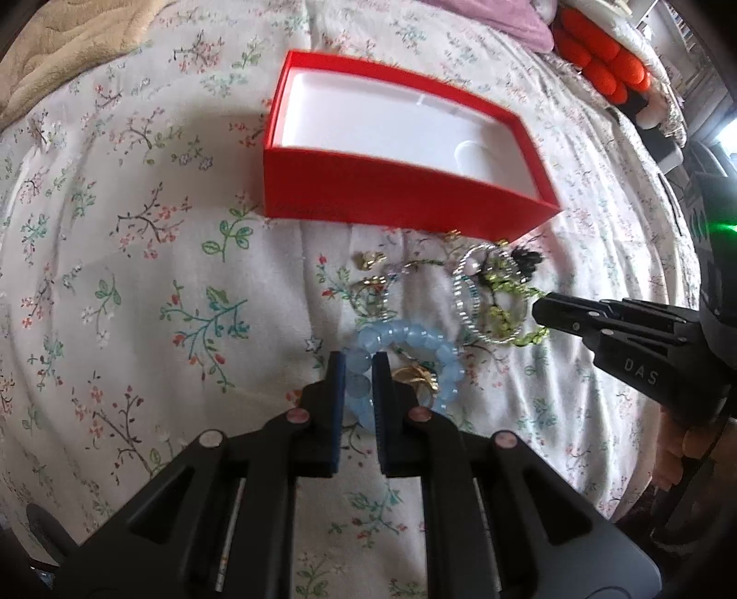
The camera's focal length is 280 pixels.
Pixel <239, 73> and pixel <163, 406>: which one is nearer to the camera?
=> pixel <163, 406>
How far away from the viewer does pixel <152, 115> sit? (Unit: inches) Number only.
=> 5.8
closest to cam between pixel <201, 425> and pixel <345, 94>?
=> pixel <201, 425>
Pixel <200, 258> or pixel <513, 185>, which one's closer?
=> pixel <200, 258>
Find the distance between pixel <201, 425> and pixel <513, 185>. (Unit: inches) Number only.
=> 9.1
